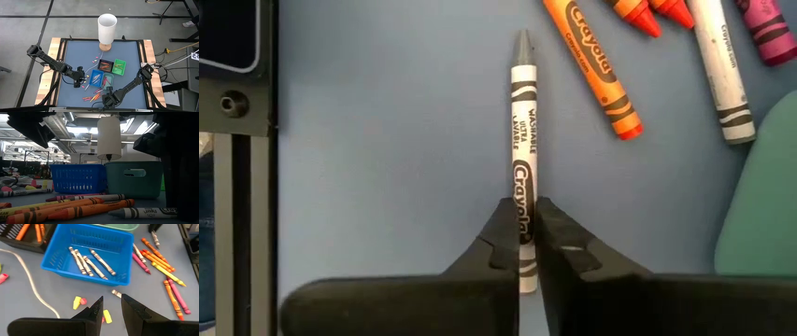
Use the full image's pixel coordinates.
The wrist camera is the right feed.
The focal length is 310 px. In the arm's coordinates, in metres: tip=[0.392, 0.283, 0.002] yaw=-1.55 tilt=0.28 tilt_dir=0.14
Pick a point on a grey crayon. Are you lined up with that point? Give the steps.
Grey crayon: at (522, 111)
Spot straight below the gripper: (525, 217)
Error right in the image ≈ -0.002 m
Error up in the image ≈ 0.037 m
Image right, in the arm's axes = (cos(yaw), sin(yaw)) = (cos(-1.55), sin(-1.55)) = (0.021, -1.000)
Image up, in the arm's axes = (-sin(yaw), cos(yaw)) = (1.000, 0.021)
Move = error right · image right + error up · image up = -0.002 · (0.021, -1.000) + 0.037 · (1.000, 0.021) = (0.037, 0.003) m
New position = tip + move = (0.392, 0.283) + (0.037, 0.003) = (0.429, 0.286) m
Length of the move = √(0.037² + 0.003²) = 0.037 m
Lined up (within 0.02 m)? 0.037 ≥ 0.02, so no
